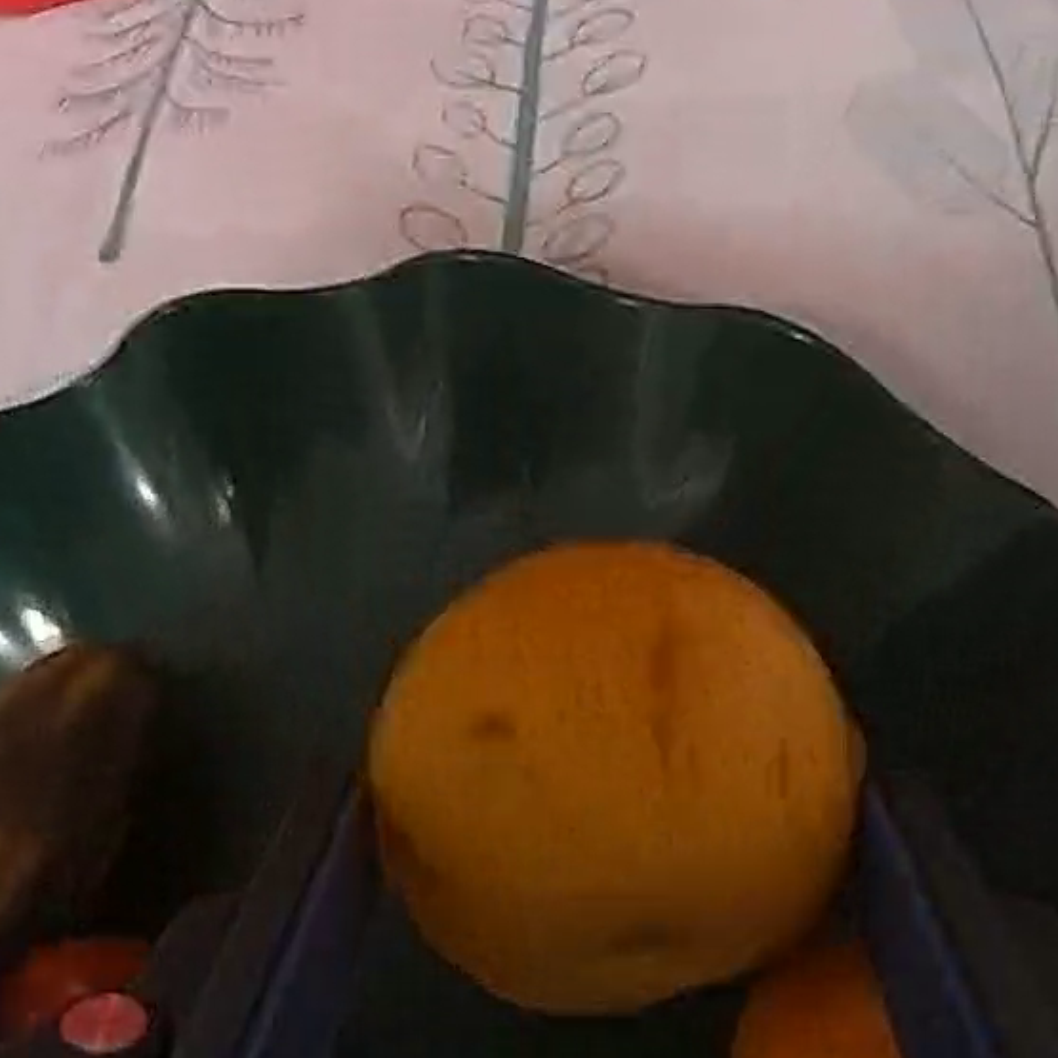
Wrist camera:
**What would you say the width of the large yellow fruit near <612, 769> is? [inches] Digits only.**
1.9

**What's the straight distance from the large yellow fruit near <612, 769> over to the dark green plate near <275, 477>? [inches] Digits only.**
3.3

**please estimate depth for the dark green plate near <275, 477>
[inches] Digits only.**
6.6

